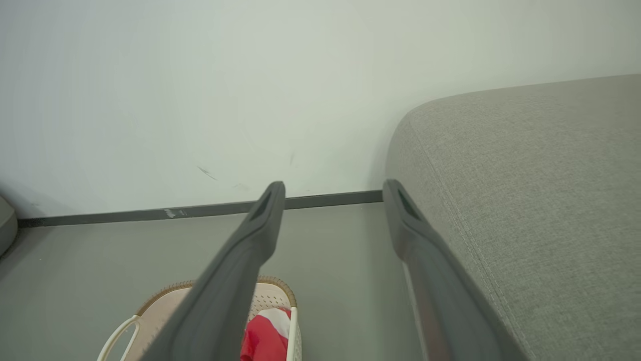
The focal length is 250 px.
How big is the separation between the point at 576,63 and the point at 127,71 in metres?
0.950

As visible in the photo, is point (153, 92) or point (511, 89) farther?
point (153, 92)

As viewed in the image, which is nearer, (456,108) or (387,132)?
(456,108)

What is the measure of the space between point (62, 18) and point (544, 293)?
875mm

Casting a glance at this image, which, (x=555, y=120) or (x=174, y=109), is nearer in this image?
(x=555, y=120)

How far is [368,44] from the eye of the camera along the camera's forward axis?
47.9cm

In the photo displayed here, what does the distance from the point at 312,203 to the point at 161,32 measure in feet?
1.809

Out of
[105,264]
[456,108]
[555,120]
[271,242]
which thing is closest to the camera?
[271,242]

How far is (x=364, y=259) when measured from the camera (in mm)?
605

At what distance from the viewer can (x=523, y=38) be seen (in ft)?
1.479

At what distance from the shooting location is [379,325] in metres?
0.487

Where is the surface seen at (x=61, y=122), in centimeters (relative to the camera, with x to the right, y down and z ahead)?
(-70.1, -15.2, 62.7)

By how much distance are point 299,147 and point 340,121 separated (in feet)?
0.416

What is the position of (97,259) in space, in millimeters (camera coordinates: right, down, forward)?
(-697, 251, 736)

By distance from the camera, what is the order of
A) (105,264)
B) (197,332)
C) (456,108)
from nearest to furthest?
(197,332), (456,108), (105,264)

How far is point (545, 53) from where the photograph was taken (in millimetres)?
464

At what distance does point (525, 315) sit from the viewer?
6.96 inches

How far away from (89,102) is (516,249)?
876 millimetres

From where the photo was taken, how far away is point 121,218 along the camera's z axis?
0.850 metres

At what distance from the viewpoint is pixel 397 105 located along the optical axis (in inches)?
21.77

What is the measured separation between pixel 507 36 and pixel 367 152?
0.359m

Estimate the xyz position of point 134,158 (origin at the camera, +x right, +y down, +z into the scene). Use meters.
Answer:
(-0.536, -0.059, 0.691)

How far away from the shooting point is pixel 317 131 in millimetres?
606
